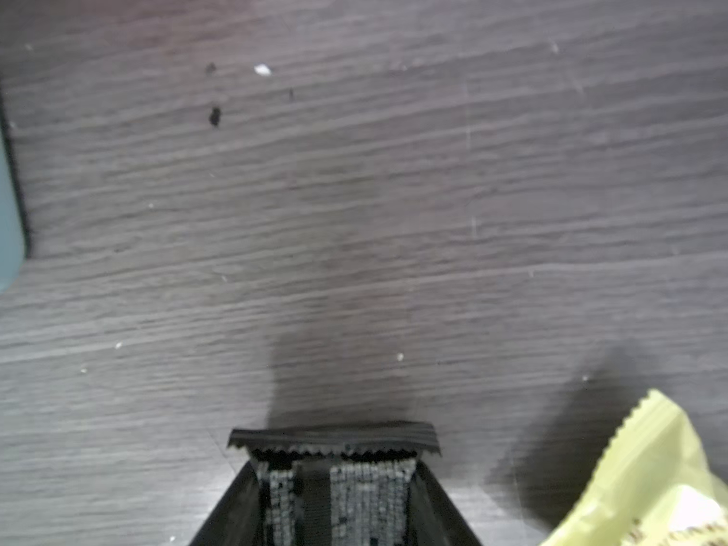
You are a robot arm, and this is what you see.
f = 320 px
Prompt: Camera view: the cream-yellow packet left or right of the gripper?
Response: right

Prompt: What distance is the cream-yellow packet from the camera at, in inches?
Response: 3.2

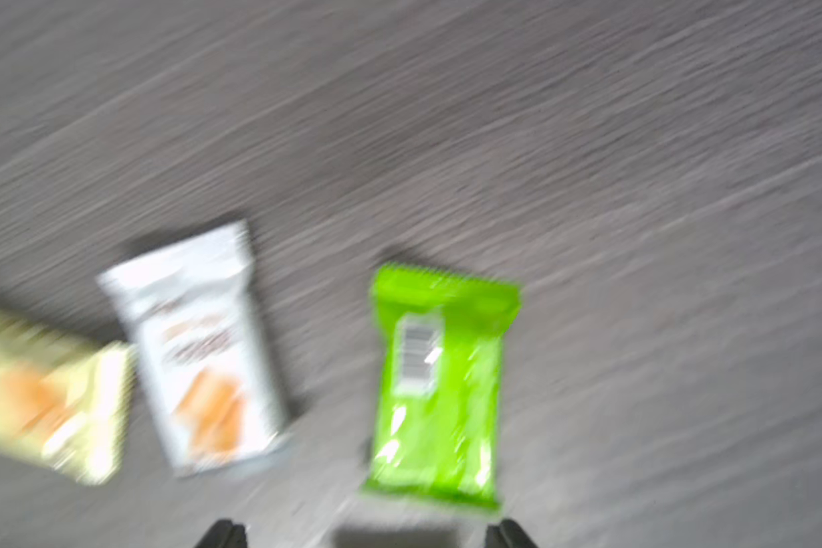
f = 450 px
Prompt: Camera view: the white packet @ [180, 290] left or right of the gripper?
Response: left

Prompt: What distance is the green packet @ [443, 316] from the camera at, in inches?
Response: 6.5

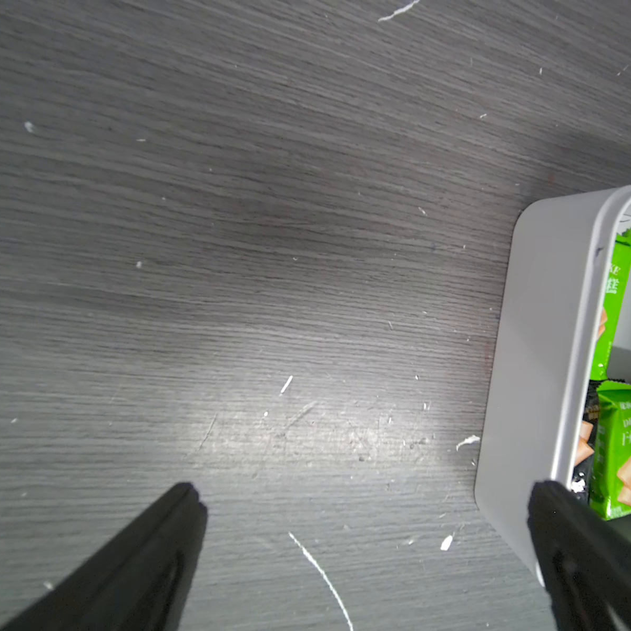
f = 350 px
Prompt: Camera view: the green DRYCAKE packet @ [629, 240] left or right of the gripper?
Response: right

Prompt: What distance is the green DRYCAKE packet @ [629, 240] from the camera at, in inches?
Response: 7.1

